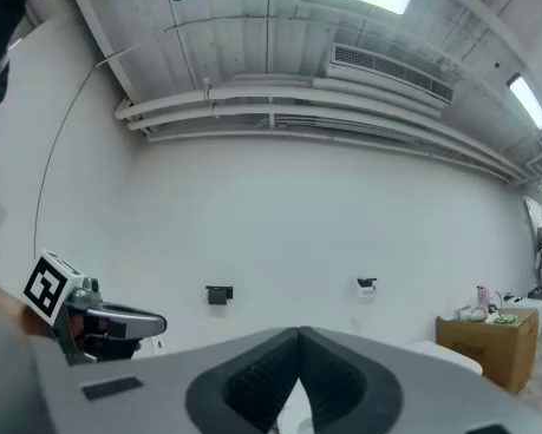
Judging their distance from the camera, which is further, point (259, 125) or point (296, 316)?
point (259, 125)

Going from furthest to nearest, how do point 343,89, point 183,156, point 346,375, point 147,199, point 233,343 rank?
1. point 183,156
2. point 147,199
3. point 343,89
4. point 233,343
5. point 346,375

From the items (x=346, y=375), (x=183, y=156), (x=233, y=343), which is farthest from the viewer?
(x=183, y=156)

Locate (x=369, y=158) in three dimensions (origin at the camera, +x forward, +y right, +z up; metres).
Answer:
(1.789, 1.074, 0.684)

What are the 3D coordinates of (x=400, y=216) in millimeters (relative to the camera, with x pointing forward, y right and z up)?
(1521, 1303, 36)

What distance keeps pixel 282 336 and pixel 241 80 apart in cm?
192.3

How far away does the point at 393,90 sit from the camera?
1309 millimetres

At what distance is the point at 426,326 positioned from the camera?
43.46 inches

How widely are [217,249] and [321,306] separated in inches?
37.59

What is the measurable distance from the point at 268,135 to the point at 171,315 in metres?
1.945

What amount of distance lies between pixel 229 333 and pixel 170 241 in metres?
0.908

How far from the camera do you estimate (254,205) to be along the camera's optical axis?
1568 mm

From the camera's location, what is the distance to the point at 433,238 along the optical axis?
1423mm

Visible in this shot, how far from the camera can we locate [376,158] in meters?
1.794

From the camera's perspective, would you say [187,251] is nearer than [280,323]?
No

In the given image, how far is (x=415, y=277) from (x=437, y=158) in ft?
6.076

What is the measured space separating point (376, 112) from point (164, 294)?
8.416 feet

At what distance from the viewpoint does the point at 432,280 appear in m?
1.265

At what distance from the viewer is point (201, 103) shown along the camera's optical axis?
157.6 cm

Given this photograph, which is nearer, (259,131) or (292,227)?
(292,227)

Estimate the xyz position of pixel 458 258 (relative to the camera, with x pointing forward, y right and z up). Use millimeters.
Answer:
(1324, 2110, -417)

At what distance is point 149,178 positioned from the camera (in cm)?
170.7

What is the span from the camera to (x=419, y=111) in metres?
1.360
